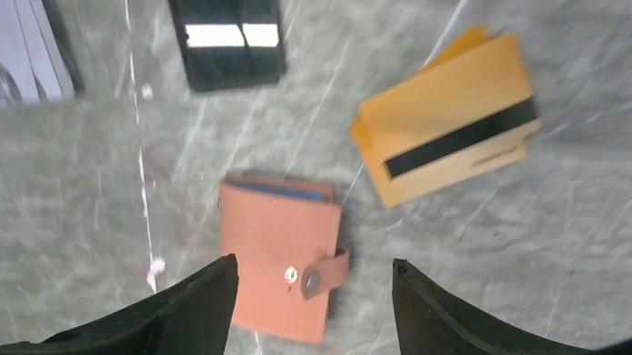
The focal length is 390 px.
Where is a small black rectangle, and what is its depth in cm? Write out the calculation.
Pixel: (513, 117)
Edge pixels: (388, 170), (534, 108)
Size in pixels = √((534 - 388)² + (170 - 108)²) = 159 px
Physical size ≈ 8.4 cm
Depth = focal length × physical size / size in pixels = 390 × 8.4 / 159 = 20.6 cm
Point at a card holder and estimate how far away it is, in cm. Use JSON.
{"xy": [278, 213], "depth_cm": 24.0}
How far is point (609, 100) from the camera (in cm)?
20.6
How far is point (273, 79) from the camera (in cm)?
22.4
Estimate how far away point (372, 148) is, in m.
0.230
